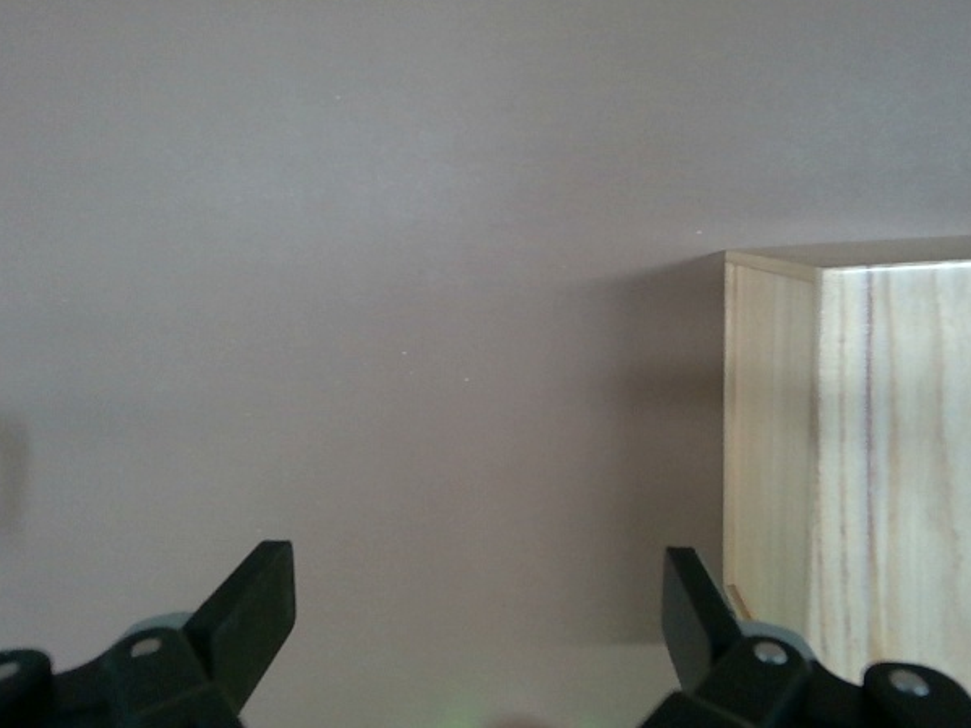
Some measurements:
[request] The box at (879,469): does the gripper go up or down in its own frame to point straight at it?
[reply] Go down.
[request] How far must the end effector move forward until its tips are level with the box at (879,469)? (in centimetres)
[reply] Looks like 22.7 cm.
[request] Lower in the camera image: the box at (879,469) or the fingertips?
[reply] The fingertips are lower in the camera image.
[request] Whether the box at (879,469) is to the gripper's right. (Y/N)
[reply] Y
